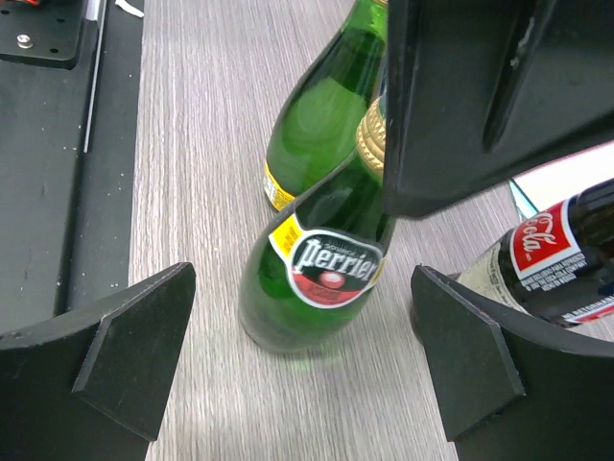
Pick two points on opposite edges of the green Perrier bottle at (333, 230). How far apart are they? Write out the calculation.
True size ≈ 4.6 cm
Edge pixels: (297, 199), (380, 271)
Apparent size = √((380 − 297)² + (271 − 199)²) = 110 px
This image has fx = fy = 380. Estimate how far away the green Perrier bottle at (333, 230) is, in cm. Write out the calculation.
Depth = focal length × true size / apparent size = 380 × 4.6 / 110 = 15.9 cm
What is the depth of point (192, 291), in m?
0.148
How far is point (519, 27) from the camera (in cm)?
6.7
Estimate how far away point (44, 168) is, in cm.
26.6
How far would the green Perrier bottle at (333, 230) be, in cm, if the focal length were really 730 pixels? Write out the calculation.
Depth = focal length × true size / apparent size = 730 × 4.6 / 110 = 30.5 cm
